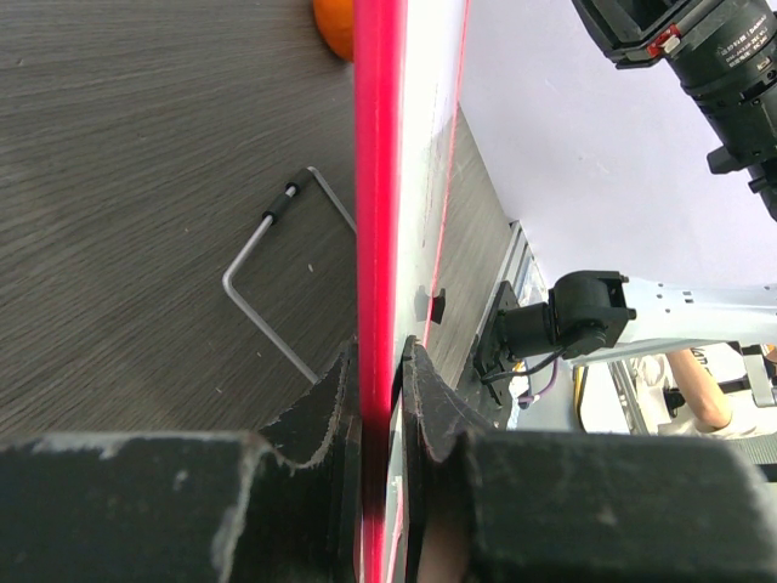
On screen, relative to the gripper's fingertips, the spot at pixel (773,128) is higher.
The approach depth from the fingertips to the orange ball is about 355 mm.
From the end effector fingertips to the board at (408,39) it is 101 mm.
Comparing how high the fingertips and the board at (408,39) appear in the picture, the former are lower.
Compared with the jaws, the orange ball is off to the left.
